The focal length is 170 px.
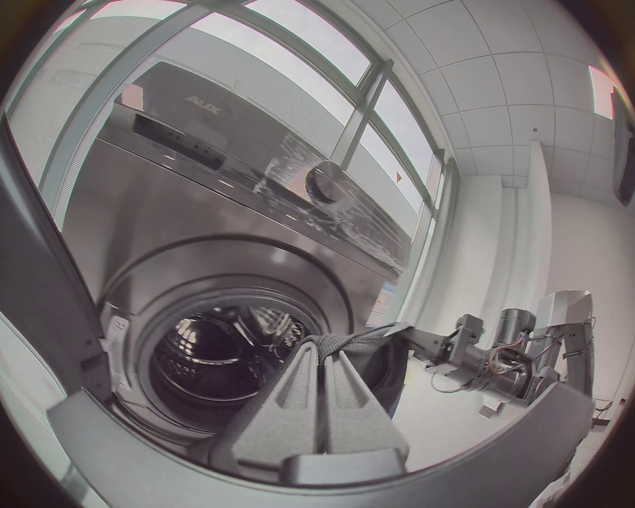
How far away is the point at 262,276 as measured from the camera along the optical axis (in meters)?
0.219

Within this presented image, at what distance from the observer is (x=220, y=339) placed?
47.0 centimetres

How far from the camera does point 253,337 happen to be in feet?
1.744

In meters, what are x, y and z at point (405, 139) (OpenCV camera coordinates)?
(0.959, -1.241, 1.512)

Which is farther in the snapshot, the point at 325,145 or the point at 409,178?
the point at 409,178

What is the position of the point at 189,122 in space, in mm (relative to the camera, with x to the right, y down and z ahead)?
(-129, -132, 121)

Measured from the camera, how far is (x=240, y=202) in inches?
6.90

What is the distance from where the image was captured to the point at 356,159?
3.895 ft

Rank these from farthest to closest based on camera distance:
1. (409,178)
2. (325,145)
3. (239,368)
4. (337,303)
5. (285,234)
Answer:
(409,178) > (325,145) > (239,368) > (337,303) > (285,234)

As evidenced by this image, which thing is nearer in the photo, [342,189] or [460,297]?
[342,189]

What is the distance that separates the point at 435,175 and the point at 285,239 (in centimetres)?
265.0

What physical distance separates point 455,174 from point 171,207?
121.96 inches

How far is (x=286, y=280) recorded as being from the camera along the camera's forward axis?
0.238 m

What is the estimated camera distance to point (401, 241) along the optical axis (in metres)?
0.355

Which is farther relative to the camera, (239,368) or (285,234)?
(239,368)

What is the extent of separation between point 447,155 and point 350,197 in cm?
293.3

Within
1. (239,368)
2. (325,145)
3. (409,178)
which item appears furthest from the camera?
(409,178)

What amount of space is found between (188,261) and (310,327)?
20.1cm

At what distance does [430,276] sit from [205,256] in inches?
88.31

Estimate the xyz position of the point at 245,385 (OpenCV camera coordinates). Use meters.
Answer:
(-0.192, 0.356, 0.371)

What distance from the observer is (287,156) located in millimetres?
191

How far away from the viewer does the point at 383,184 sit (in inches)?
56.58

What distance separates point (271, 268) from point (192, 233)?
0.104 metres
